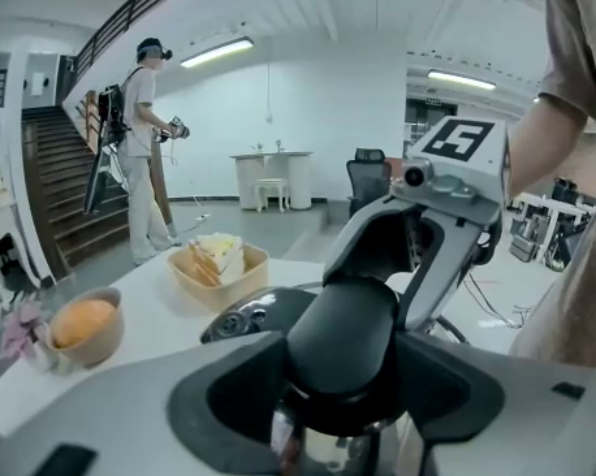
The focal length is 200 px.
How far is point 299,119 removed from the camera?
8.394ft

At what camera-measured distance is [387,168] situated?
1934mm

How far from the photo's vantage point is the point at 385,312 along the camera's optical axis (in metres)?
0.099

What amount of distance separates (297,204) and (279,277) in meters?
2.357

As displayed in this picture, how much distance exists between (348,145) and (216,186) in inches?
92.26

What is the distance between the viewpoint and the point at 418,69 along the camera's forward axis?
229.4cm

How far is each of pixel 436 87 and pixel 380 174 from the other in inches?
117.70

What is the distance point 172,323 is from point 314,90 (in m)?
3.042

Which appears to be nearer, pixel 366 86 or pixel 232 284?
pixel 232 284

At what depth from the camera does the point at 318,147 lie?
2.634m

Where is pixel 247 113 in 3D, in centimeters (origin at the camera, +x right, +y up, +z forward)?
(-83.0, 189.8, 275.3)

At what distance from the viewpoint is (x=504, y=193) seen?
0.319 ft

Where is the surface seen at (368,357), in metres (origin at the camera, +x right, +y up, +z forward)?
(0.031, -0.056, 0.079)

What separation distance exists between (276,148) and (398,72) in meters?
2.052

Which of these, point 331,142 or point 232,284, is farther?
point 331,142

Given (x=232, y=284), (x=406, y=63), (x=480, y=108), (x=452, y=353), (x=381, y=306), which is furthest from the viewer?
(x=480, y=108)

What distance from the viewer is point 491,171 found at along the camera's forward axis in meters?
0.089

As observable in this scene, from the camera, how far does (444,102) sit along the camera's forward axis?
9.840 feet

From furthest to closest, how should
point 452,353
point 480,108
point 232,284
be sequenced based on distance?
point 480,108, point 232,284, point 452,353

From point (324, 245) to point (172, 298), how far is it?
1854mm

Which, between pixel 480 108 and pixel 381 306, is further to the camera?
pixel 480 108

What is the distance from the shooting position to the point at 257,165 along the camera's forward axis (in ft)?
8.550

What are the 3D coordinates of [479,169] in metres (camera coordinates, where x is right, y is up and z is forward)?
(0.125, 0.050, 0.096)
